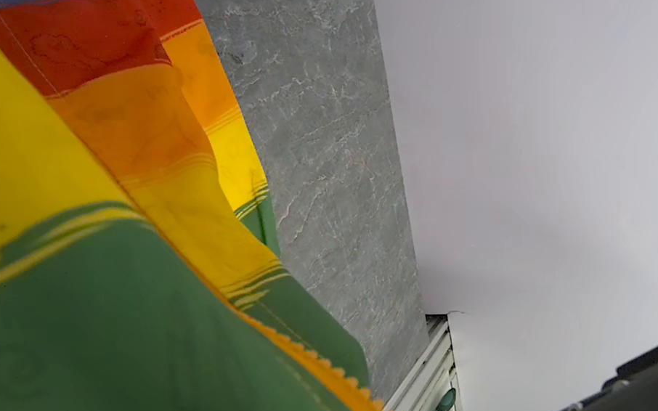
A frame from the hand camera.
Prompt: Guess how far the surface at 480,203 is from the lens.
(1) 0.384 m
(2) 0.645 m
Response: (2)

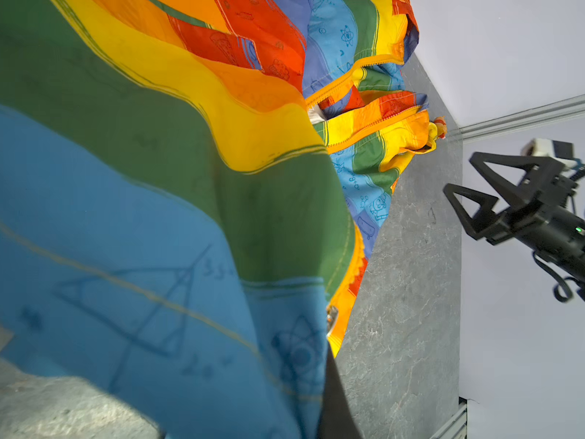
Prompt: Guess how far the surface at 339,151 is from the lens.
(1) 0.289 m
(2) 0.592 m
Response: (1)

